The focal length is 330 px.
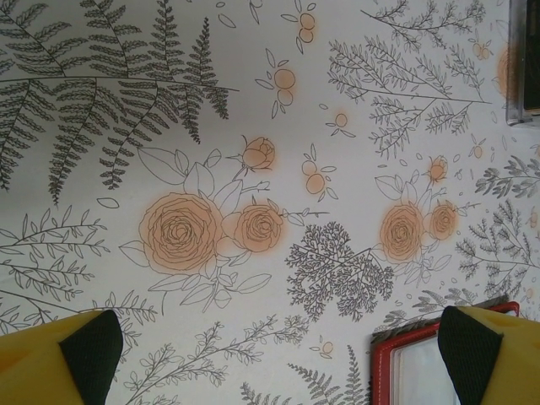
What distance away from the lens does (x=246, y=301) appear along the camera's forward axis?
0.179 meters

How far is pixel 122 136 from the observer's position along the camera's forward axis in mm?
149

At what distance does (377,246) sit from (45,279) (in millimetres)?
184

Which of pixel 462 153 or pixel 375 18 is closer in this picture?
pixel 375 18

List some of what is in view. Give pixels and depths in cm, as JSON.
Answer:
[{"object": "floral table", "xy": [278, 101], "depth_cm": 18.1}]

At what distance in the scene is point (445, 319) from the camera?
0.293ft

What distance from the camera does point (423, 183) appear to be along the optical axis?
0.232m

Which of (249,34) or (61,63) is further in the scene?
(249,34)

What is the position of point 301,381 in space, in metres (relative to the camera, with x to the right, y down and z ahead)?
(0.017, 0.108, 0.197)

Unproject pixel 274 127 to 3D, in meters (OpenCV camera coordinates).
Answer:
(0.001, -0.041, 0.181)

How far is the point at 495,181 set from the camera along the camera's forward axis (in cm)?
26.7

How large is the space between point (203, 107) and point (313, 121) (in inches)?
2.52

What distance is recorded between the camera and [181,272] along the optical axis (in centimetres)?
16.3

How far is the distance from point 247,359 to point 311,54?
176 mm

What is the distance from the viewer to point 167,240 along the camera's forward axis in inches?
6.29

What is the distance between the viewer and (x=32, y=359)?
64mm

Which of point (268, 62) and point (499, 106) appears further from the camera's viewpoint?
point (499, 106)
